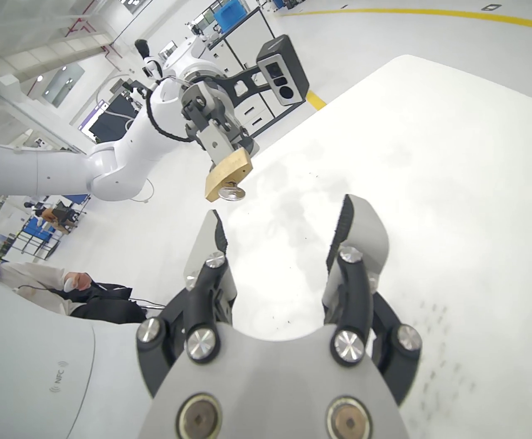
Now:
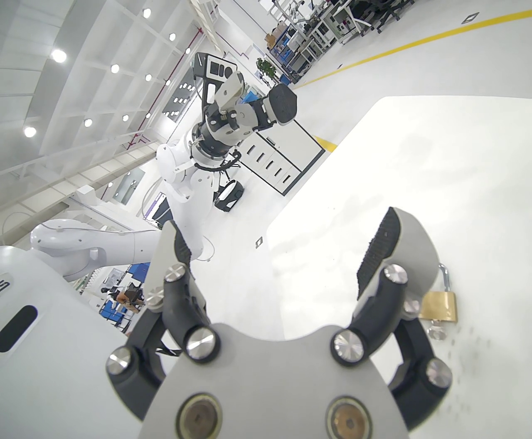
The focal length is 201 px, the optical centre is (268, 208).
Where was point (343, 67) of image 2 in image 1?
[347, 8]
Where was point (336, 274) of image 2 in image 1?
[304, 257]
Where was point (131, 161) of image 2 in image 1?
[69, 52]
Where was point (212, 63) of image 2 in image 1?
out of view
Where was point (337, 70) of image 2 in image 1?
[340, 9]
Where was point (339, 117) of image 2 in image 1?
[330, 66]
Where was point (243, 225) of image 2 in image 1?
[200, 163]
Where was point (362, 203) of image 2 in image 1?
[352, 179]
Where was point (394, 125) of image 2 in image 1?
[411, 92]
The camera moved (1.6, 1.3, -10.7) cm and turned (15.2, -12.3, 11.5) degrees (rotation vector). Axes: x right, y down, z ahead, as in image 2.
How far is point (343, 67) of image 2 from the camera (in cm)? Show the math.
Same point in image 1: (347, 8)
Lens distortion: too large to triangulate
Estimated depth ≈ 358.7 cm
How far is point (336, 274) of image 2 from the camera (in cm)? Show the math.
Same point in image 1: (304, 257)
Lens distortion: small
Corrected for the turn = (304, 257) rotated by (-15.2, 12.3, -11.5) degrees = (375, 310)
Disparity in x = 375 - 336 = 39 px
Pixels from centre = 375 - 268 = 107 px
Depth = (focal length × move right - pixels from centre × move ahead) / disparity = (201 × 1.6 - 107 × (-10.7)) / 39 = (321.6 - (-1144.9)) / 39 = 1466.5 / 39 = 37.6 cm
